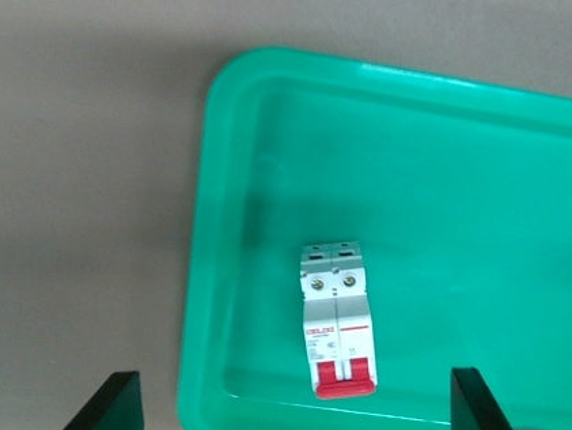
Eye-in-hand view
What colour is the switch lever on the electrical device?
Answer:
The switch lever is red.
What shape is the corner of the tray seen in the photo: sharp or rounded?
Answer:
Rounded
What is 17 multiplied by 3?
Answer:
51
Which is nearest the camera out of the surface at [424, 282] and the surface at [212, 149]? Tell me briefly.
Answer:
the surface at [212, 149]
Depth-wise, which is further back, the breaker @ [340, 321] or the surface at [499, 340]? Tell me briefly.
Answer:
I'd go with the surface at [499, 340].
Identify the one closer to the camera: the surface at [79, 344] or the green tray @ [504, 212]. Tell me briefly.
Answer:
the green tray @ [504, 212]
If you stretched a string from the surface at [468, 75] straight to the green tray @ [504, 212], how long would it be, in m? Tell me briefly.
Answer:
roughly 0.088 m
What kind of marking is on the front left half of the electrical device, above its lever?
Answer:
Small printed lettering
